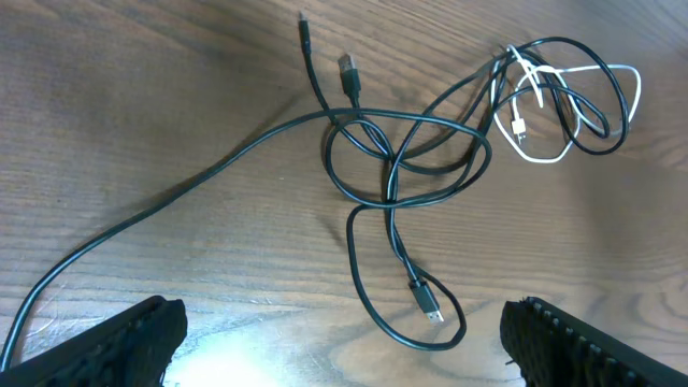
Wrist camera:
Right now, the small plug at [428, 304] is 9 inches from the gripper tips.
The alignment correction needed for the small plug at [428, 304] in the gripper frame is 3 inches right and 6 inches down.
